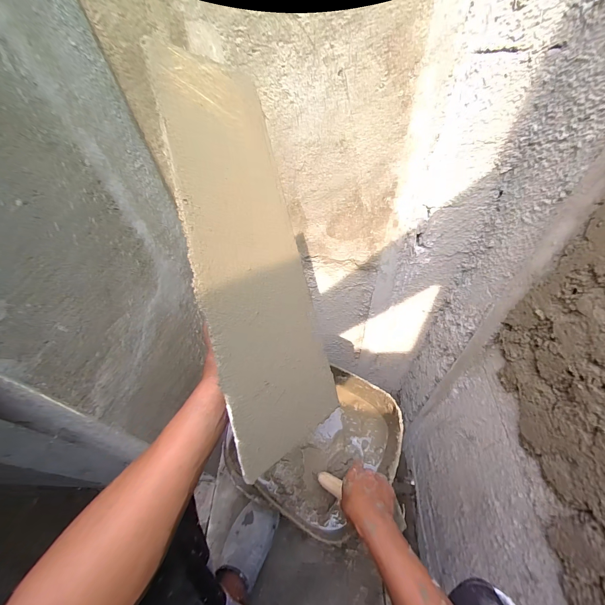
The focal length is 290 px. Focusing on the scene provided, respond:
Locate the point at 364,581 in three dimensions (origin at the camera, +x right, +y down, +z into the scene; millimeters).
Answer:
(129, 578, 594)

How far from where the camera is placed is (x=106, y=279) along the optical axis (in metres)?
0.68

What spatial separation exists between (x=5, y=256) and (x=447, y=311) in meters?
1.39

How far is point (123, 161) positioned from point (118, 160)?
1.5 centimetres

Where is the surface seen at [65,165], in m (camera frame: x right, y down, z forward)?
(-0.477, -0.275, 0.575)

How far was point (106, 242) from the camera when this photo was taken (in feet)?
2.20

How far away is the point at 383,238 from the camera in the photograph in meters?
1.05

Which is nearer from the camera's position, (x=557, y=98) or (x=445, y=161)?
(x=557, y=98)

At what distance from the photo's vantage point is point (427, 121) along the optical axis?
75.4 centimetres

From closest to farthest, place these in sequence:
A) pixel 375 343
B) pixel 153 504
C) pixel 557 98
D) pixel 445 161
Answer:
pixel 153 504 < pixel 557 98 < pixel 445 161 < pixel 375 343

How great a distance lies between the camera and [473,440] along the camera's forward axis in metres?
1.07

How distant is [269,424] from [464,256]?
107.3cm

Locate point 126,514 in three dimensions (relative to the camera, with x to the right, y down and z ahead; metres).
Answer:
(-0.155, 0.187, 0.253)

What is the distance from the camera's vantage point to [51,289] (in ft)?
1.74

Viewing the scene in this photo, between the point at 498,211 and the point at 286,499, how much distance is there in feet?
3.37

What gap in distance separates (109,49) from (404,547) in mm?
1125

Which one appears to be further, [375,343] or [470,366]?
[375,343]

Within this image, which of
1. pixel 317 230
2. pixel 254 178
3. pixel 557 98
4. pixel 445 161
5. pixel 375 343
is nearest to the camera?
pixel 254 178

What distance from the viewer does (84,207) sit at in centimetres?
61.8

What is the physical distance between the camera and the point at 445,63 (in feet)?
2.16

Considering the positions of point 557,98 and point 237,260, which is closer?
point 237,260

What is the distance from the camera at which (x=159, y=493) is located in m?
0.27

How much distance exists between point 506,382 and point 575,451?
0.26 meters
